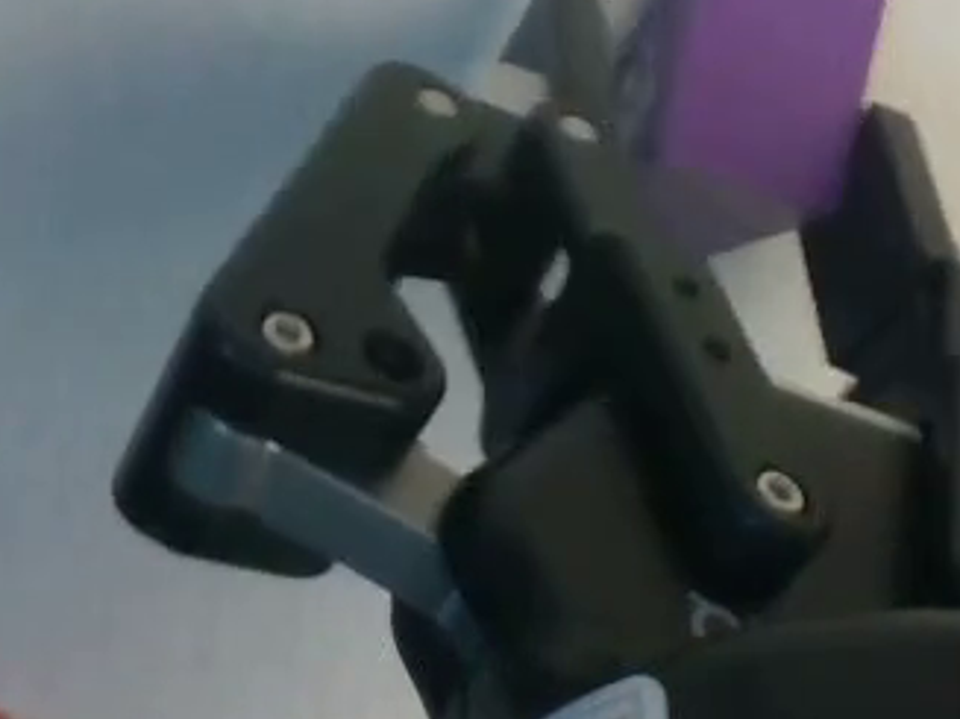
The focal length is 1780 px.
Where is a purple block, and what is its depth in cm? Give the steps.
Position in the image: (747, 60)
Edges: (630, 43), (860, 103)
Size in pixels = sqrt((860 - 630)^2 + (103 - 43)^2) = 238 px
Physical size: about 3.3 cm
Depth = focal length * physical size / size in pixels = 1780 * 3.3 / 238 = 24.7 cm
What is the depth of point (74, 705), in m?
0.35
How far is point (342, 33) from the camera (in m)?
0.26
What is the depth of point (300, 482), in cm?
14.7
